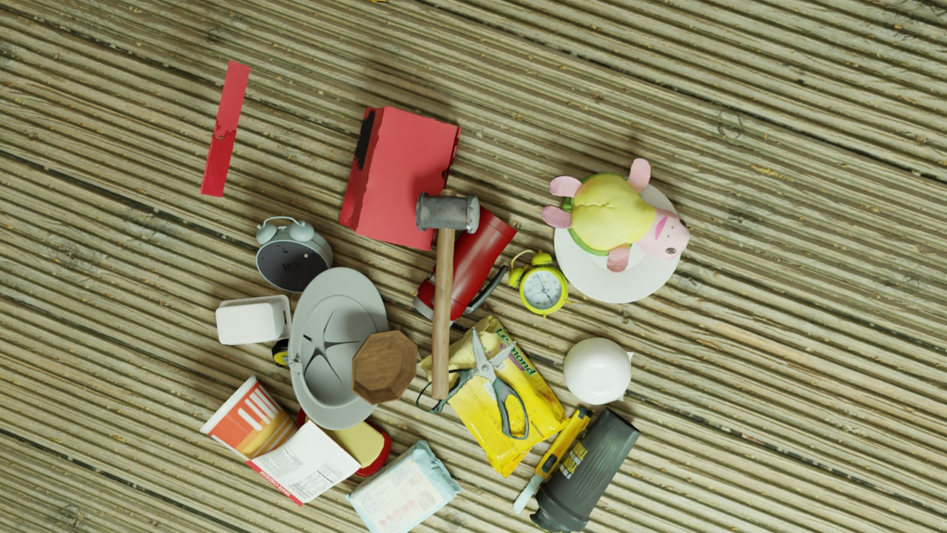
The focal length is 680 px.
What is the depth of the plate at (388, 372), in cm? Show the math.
Edge pixels: (383, 331), (383, 402)
Actual size across the line of sight ≈ 11.8 cm
Size in the image = 402 - 331 = 71 px
Depth = focal length · actual size / size in the image = 680 · 11.8 / 71 = 113.0 cm
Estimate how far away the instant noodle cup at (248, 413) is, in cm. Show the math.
Edge pixels: (201, 432), (256, 377)
Actual size across the line of sight ≈ 13.4 cm
Size in the image = √((256 - 201)² + (432 - 377)²) = 78 px
Depth = focal length · actual size / size in the image = 680 · 13.4 / 78 = 116.8 cm
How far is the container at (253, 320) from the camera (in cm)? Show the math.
Edge pixels: (216, 324), (291, 316)
Actual size across the line of sight ≈ 13.2 cm
Size in the image = √((291 - 216)² + (324 - 316)²) = 75 px
Depth = focal length · actual size / size in the image = 680 · 13.2 / 75 = 119.7 cm
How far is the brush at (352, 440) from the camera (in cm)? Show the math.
Edge pixels: (301, 408), (376, 471)
Actual size across the line of sight ≈ 16.9 cm
Size in the image = √((376 - 301)² + (471 - 408)²) = 98 px
Depth = focal length · actual size / size in the image = 680 · 16.9 / 98 = 117.3 cm
